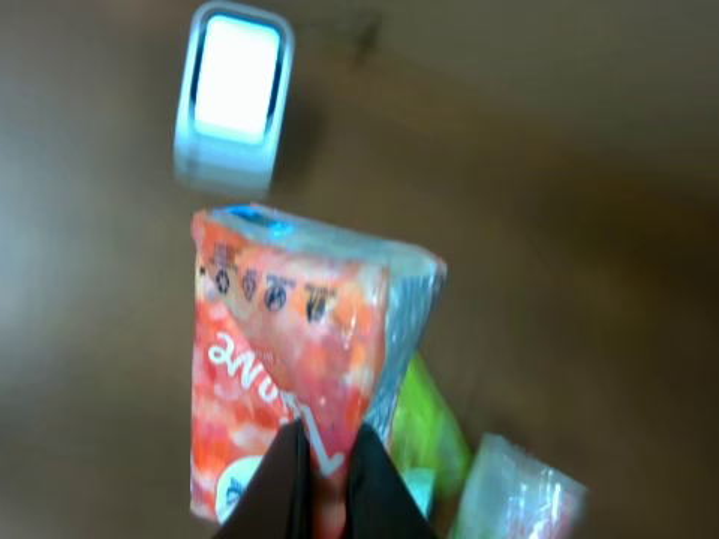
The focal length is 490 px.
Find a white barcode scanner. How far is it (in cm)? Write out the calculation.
Position in the image: (238, 59)
Opposite edges: (182, 89), (284, 106)
Apparent size = sqrt((284 - 182)^2 + (106 - 89)^2) = 103 px
True size ≈ 8.6 cm
Depth = focal length * true size / apparent size = 490 * 8.6 / 103 = 40.9 cm
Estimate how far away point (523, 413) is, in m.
0.484
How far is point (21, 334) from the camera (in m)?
0.404
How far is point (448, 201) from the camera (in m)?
0.516
